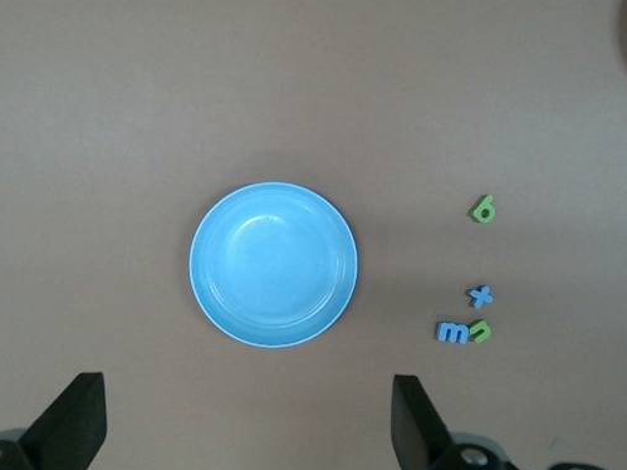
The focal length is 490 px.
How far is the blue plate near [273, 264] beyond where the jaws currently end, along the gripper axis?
0.432m or so.

